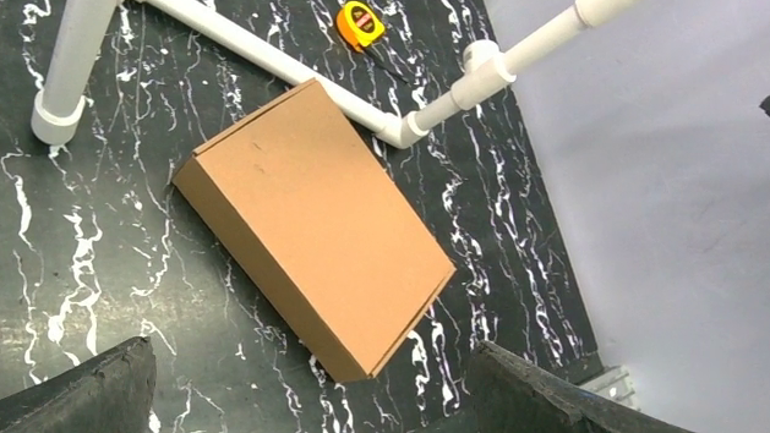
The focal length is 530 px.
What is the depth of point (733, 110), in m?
0.671
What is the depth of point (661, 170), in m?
0.749
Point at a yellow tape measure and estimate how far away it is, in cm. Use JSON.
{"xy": [359, 26], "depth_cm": 67.7}
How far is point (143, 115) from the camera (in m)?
0.505
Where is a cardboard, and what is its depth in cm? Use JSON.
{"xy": [290, 191], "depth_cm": 50.0}
